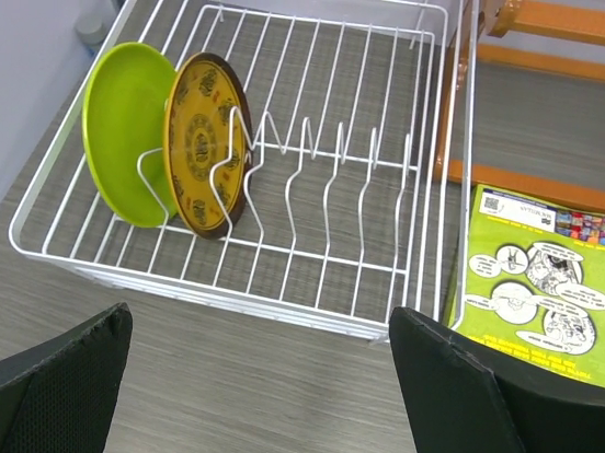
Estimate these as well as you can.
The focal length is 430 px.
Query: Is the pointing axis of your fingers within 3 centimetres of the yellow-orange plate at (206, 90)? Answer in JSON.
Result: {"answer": false}
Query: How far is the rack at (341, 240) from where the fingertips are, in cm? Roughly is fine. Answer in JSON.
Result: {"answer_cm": 27}
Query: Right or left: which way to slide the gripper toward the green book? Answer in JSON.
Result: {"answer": "right"}
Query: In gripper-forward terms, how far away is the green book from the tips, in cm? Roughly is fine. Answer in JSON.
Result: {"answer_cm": 13}
